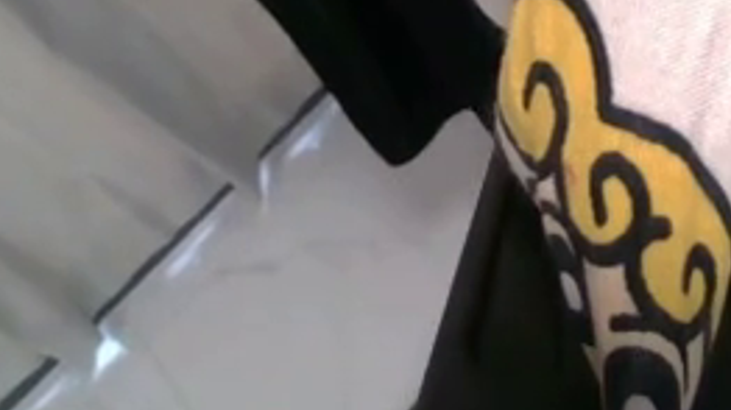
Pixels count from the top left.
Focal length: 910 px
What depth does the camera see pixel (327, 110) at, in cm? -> around 171.3 cm
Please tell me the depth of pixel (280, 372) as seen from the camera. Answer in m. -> around 1.480 m
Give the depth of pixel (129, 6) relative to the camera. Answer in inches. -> around 57.7 in
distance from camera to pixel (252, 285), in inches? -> around 62.7 in
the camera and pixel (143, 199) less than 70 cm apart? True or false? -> false
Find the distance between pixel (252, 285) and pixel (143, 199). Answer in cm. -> around 24.9 cm
